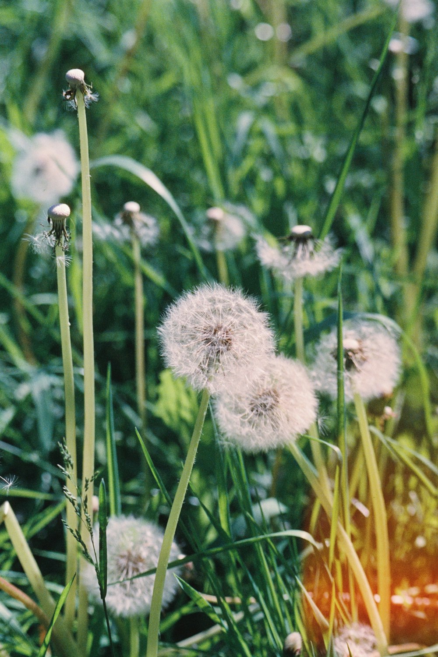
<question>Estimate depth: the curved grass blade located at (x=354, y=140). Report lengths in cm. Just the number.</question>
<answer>39.4</answer>
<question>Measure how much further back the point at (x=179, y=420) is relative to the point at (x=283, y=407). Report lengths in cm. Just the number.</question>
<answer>11.8</answer>
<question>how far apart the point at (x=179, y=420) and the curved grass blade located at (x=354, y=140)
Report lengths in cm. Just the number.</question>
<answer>16.6</answer>
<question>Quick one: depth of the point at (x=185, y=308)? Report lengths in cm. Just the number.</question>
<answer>33.6</answer>
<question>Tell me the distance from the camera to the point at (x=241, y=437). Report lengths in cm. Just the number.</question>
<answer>35.1</answer>
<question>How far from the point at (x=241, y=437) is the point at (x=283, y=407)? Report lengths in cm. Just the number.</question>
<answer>1.9</answer>
